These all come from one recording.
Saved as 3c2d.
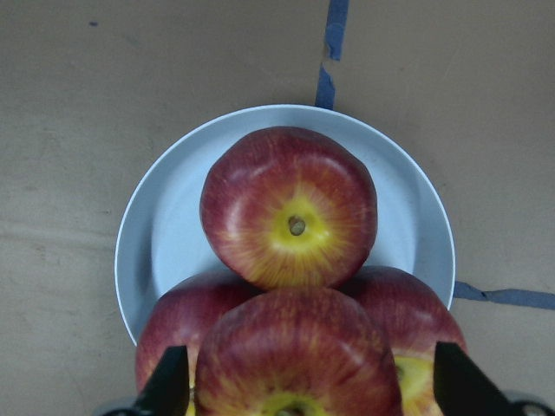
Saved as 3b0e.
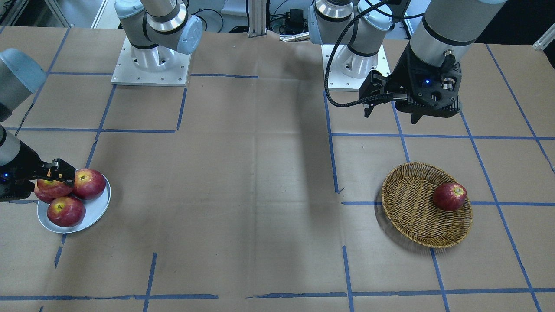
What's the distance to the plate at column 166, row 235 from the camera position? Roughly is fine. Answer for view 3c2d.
About 22 centimetres
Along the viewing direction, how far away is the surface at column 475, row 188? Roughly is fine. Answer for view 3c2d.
About 23 centimetres
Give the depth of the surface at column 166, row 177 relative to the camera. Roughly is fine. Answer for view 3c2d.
About 21 centimetres
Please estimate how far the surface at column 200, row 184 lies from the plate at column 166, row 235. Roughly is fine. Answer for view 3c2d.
About 4 centimetres
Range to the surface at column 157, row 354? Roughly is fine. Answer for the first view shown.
About 17 centimetres
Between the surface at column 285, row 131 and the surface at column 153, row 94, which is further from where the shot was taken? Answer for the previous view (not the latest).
The surface at column 153, row 94
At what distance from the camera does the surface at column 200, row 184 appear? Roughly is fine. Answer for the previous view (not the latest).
About 22 centimetres
